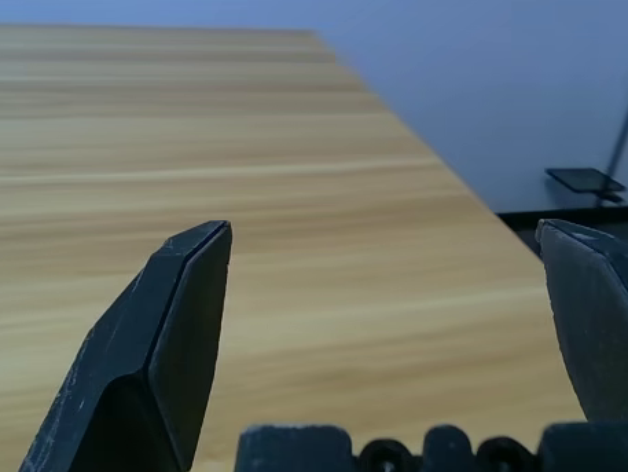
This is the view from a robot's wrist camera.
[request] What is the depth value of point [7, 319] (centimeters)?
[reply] 30.7cm, roughly.
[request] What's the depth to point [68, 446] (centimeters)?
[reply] Depth: 7.1cm.
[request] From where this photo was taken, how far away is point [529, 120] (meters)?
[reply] I'd say 1.658m.
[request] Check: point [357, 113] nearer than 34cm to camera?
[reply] No
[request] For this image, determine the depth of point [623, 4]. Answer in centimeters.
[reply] Around 153.1cm.
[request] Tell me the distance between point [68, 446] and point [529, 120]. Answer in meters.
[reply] About 1.781m apart.
